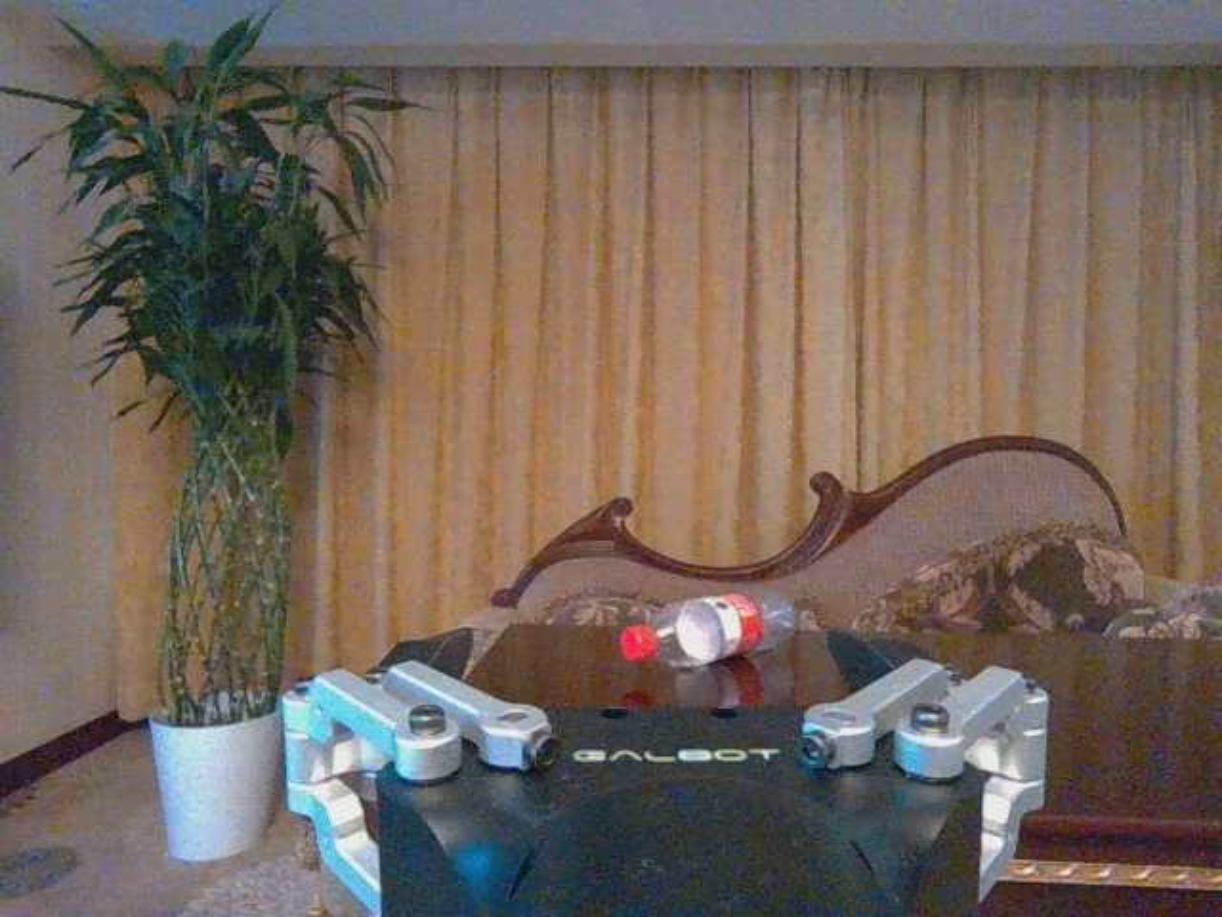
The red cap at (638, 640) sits 677mm from the camera.
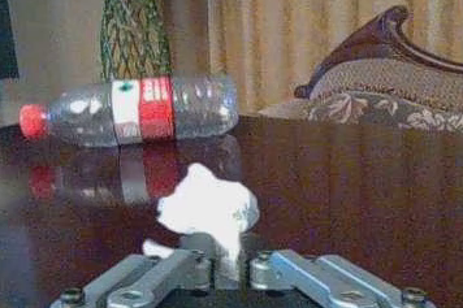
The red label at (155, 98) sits 476mm from the camera.
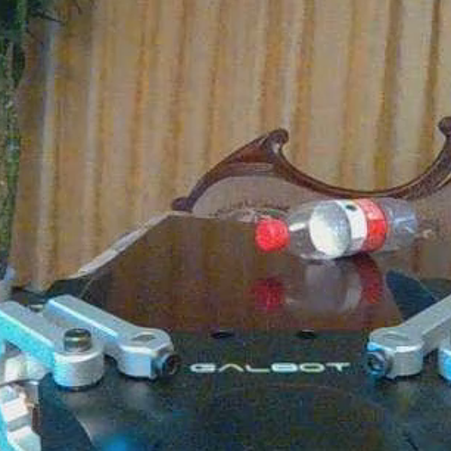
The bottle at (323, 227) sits 628mm from the camera.
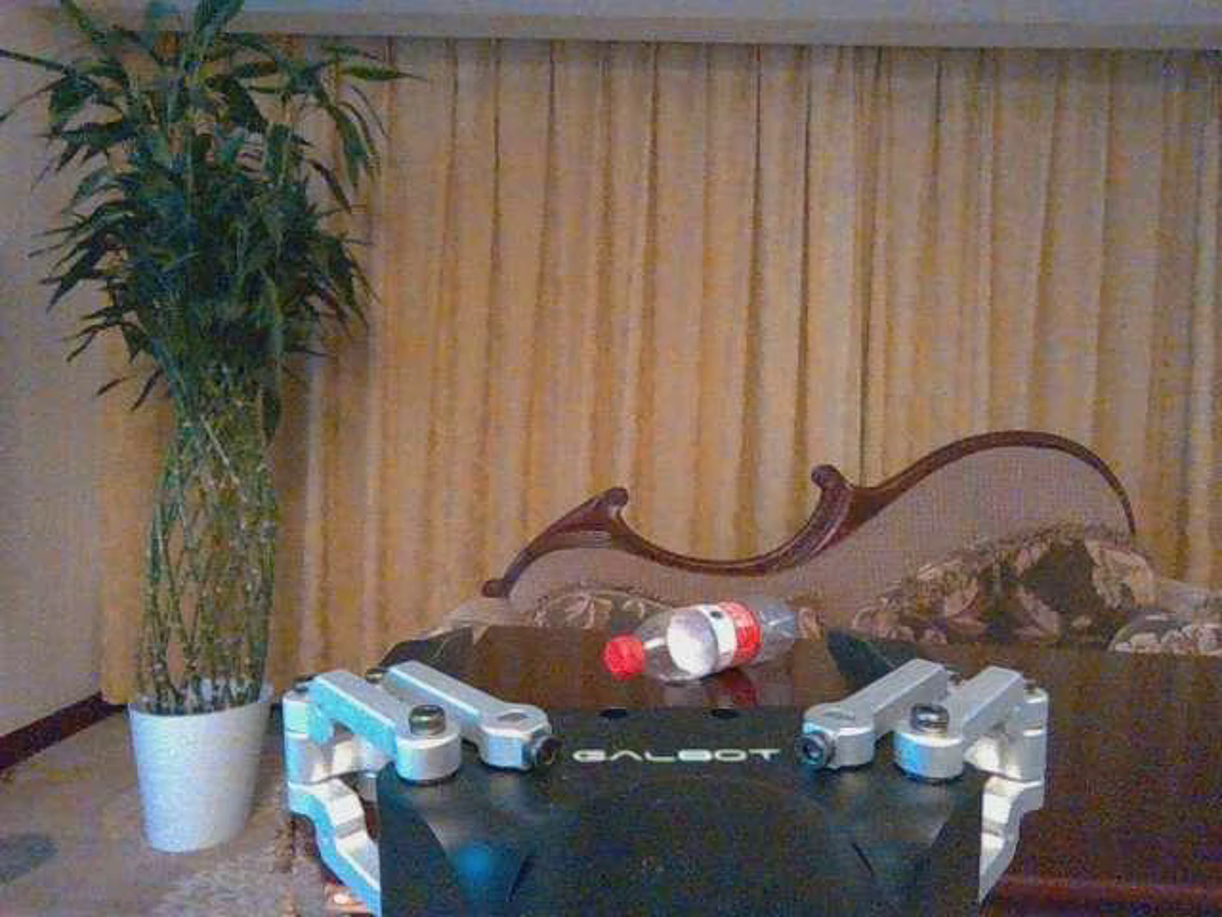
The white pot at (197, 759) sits 1799mm from the camera.
